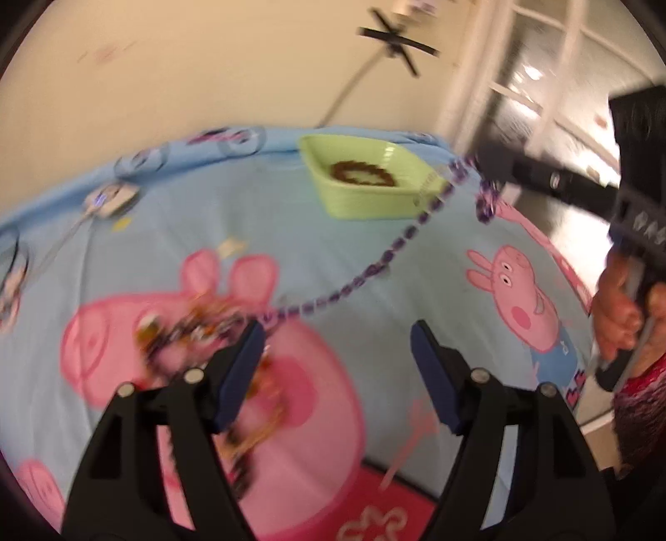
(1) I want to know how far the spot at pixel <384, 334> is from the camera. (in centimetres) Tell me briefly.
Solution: The spot at pixel <384, 334> sits 19.3cm from the camera.
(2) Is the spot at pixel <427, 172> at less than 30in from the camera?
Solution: yes
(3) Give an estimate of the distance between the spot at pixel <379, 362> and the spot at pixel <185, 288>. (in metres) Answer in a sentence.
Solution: Measured point to point, the spot at pixel <379, 362> and the spot at pixel <185, 288> are 0.163m apart.
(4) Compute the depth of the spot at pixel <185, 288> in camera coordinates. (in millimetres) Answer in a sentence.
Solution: The z-distance from the camera to the spot at pixel <185, 288> is 185mm.
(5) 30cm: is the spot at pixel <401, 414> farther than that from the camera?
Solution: no
